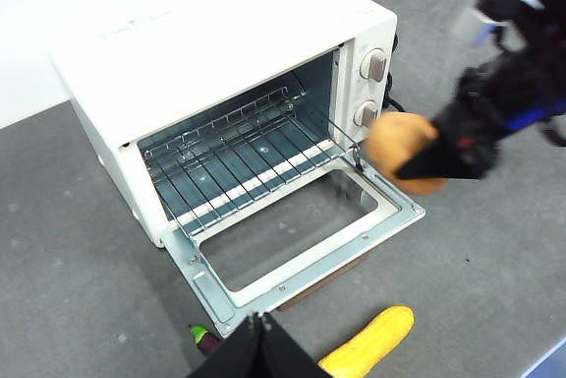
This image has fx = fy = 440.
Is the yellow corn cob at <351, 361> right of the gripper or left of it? right
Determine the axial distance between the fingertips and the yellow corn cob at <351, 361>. around 10.8 inches
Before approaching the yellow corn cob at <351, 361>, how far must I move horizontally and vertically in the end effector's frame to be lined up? right 3.6 inches, down 8.1 inches
